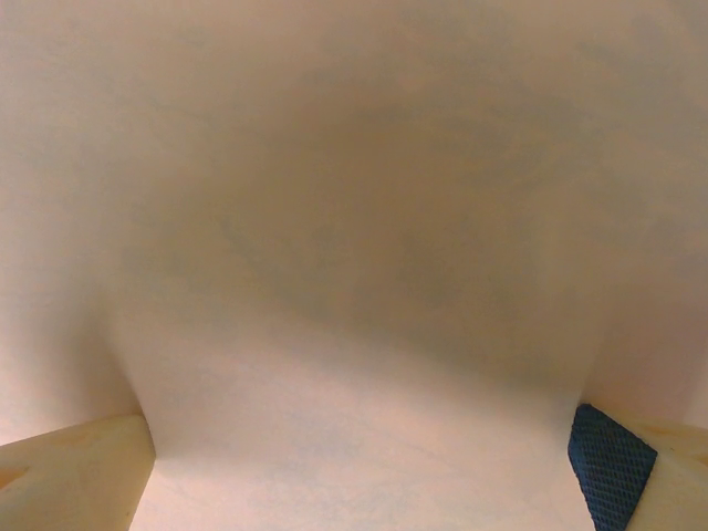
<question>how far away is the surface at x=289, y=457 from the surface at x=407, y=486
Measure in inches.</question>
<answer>1.1 inches</answer>
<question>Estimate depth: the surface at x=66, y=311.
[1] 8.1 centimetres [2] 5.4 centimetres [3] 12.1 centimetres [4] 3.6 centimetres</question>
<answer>[1]</answer>
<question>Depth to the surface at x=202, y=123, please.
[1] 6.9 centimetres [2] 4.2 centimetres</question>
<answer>[1]</answer>
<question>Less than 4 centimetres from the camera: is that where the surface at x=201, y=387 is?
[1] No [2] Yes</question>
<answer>[1]</answer>
